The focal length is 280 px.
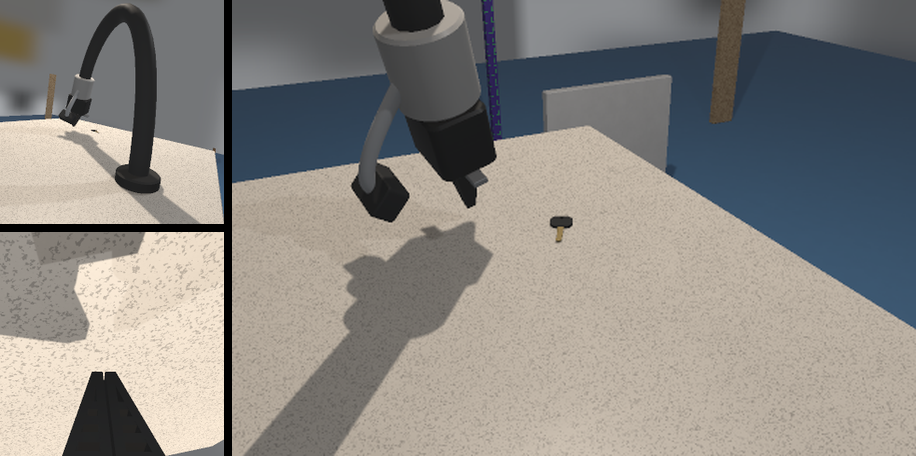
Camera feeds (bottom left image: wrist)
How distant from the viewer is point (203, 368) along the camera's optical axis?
15.5 centimetres

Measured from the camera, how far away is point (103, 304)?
3.48 inches

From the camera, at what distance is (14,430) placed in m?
0.15

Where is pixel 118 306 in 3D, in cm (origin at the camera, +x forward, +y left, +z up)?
(9.2, -0.2, 1.2)

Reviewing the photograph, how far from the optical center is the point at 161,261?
8.1cm

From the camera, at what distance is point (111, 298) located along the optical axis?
3.43 inches

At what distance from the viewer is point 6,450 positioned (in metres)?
0.18

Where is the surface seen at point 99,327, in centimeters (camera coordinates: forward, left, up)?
(9.8, 0.5, 0.6)

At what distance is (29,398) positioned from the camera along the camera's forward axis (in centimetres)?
12.7

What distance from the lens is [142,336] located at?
111 mm

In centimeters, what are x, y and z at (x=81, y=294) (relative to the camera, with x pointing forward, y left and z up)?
(8.2, 0.9, 1.5)

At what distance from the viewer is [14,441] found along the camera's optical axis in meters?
0.17
